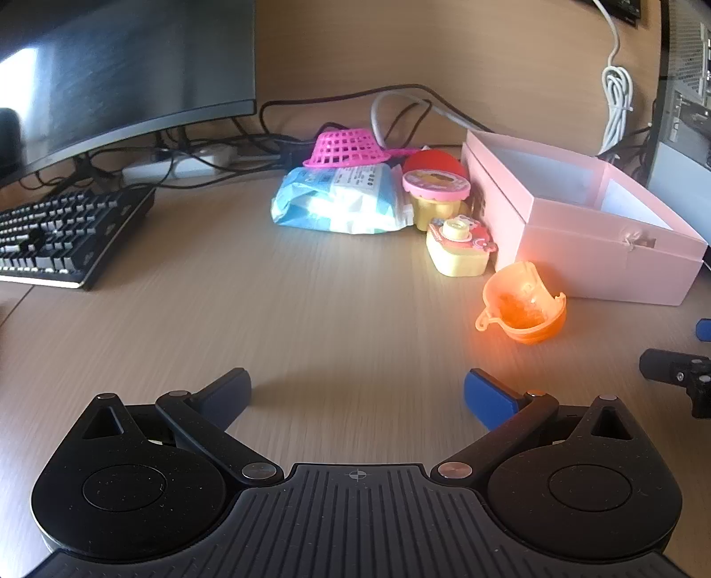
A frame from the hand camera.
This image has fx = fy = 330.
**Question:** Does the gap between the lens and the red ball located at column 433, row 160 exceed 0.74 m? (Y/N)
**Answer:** N

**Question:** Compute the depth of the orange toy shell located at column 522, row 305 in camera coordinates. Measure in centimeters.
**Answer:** 18.6 cm

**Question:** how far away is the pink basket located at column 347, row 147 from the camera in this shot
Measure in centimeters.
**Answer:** 27.8 cm

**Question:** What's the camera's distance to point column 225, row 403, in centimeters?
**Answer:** 11.1 cm

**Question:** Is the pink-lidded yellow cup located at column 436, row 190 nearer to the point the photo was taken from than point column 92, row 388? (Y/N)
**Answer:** N

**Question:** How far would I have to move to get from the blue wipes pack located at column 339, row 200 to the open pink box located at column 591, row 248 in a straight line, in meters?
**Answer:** 0.194 m

